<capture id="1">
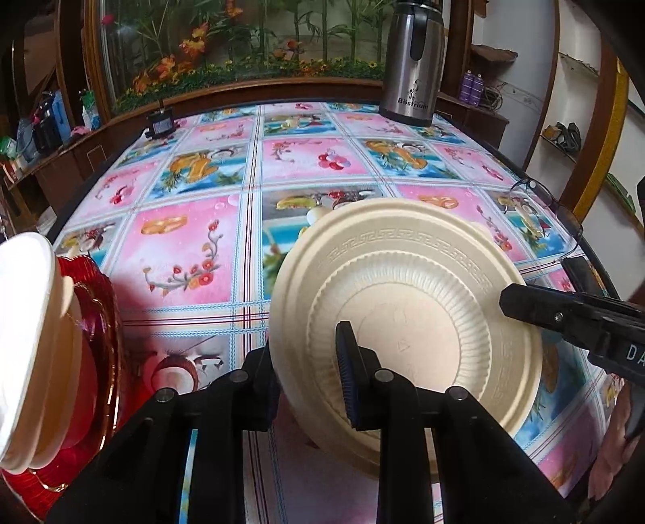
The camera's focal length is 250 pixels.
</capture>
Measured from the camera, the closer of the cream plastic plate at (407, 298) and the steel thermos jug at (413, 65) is the cream plastic plate.
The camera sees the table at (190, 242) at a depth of 0.202 m.
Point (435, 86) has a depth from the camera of 0.385 m.
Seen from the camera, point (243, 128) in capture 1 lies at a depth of 0.400 m.
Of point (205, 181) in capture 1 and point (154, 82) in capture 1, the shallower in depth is point (205, 181) in capture 1.
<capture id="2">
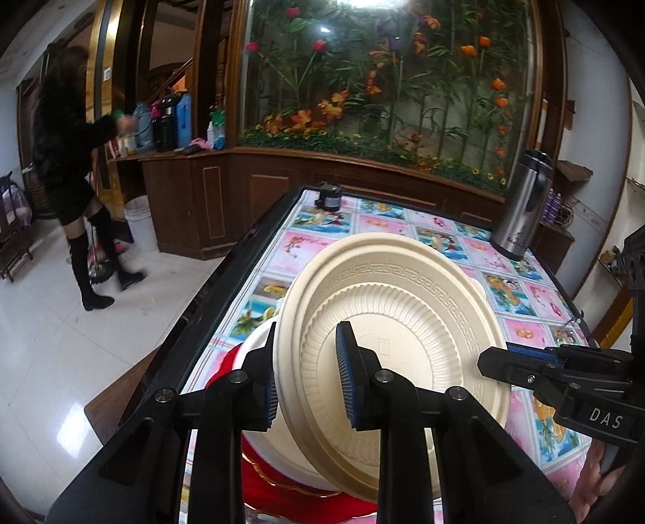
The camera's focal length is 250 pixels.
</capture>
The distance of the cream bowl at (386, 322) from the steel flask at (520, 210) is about 0.631 m.
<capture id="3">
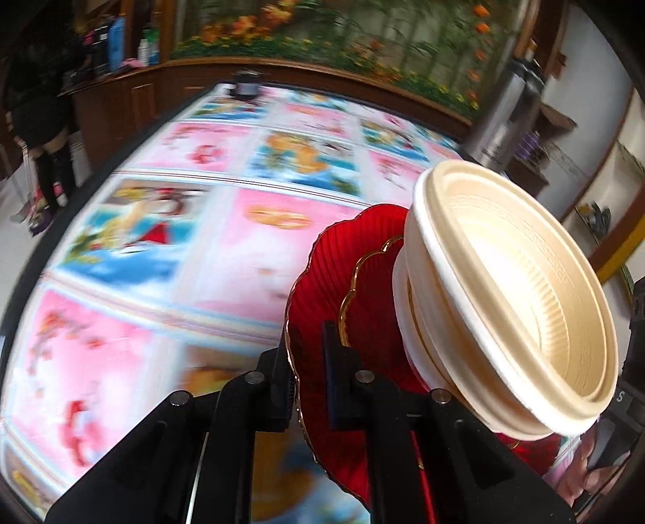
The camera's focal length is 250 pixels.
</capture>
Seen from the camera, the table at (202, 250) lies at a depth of 0.179 m.
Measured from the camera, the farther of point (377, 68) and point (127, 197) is point (377, 68).
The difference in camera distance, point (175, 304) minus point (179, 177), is -0.077 m.
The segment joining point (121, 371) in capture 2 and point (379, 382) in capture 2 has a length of 1.328 m.
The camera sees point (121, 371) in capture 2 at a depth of 0.874 m.
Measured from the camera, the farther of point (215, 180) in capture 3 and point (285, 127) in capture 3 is point (285, 127) in capture 3.
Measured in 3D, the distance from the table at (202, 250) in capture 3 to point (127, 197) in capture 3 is 0.119 m.
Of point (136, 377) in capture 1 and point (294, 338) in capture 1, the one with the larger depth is point (136, 377) in capture 1.
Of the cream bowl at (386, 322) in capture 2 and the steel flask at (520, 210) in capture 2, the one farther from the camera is the steel flask.
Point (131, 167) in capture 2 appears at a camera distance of 1.480 m.
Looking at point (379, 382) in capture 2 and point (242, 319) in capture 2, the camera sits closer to point (379, 382) in capture 2.
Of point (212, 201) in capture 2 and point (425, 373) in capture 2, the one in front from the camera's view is point (425, 373) in capture 2.
